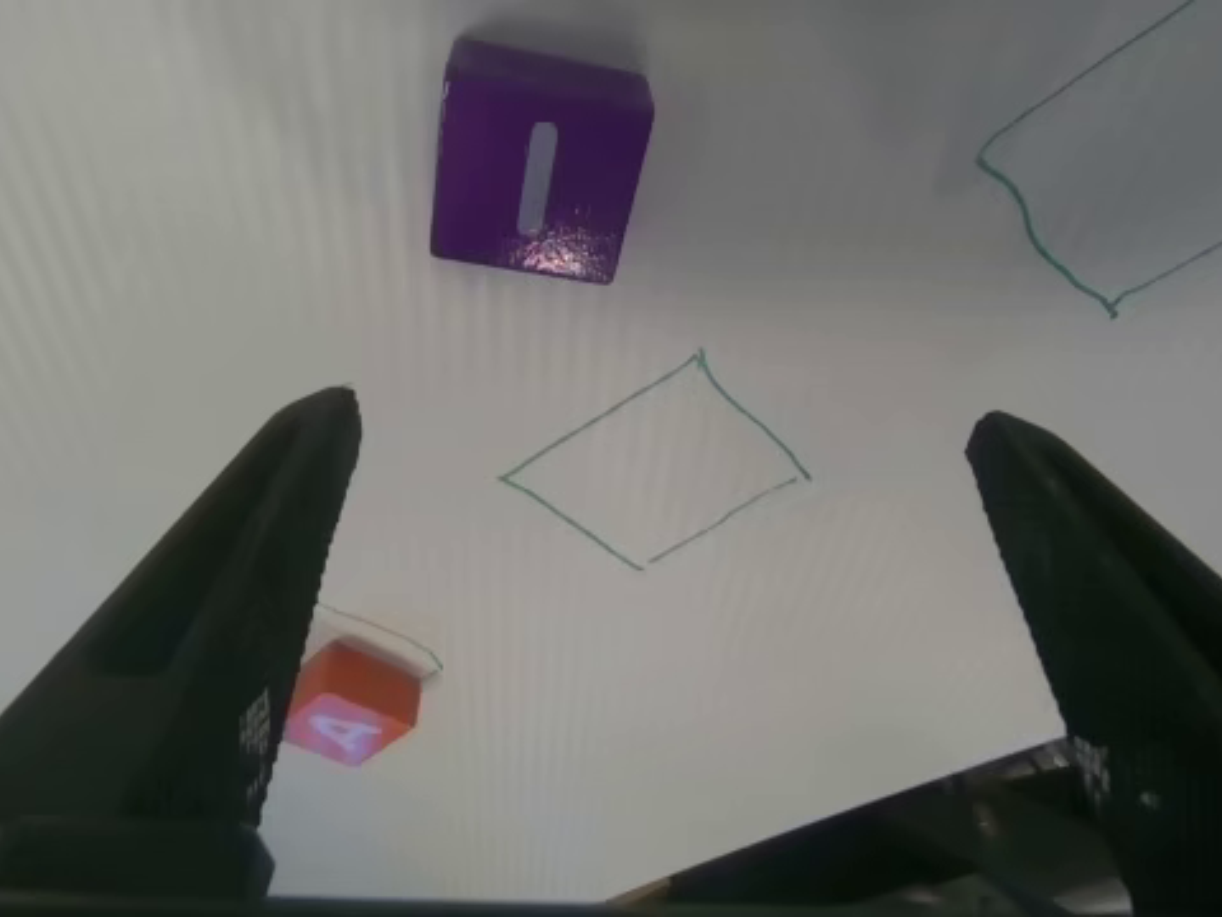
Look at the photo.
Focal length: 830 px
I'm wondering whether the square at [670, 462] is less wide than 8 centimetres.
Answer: Yes.
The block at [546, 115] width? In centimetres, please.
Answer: Around 2.9 centimetres.
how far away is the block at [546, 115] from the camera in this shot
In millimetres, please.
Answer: Around 116 millimetres.
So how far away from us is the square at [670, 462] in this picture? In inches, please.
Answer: Around 7.2 inches.
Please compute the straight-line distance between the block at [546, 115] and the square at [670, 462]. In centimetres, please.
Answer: Around 8.5 centimetres.
